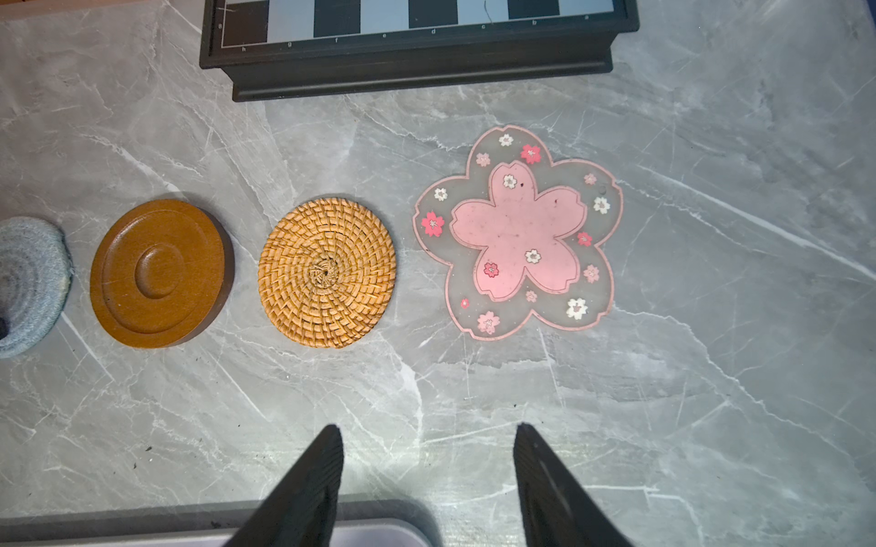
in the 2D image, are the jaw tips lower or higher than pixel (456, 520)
higher
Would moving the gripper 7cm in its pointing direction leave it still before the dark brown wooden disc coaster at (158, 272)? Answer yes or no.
yes
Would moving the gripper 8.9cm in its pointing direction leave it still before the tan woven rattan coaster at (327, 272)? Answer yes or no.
yes
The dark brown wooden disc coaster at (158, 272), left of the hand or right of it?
left
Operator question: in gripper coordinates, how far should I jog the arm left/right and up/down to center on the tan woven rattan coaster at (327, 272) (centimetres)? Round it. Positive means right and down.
-7, 2
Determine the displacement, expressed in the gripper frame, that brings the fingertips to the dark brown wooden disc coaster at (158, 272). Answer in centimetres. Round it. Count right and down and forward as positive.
-21, 3, 15
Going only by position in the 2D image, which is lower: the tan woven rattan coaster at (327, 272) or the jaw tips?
the jaw tips
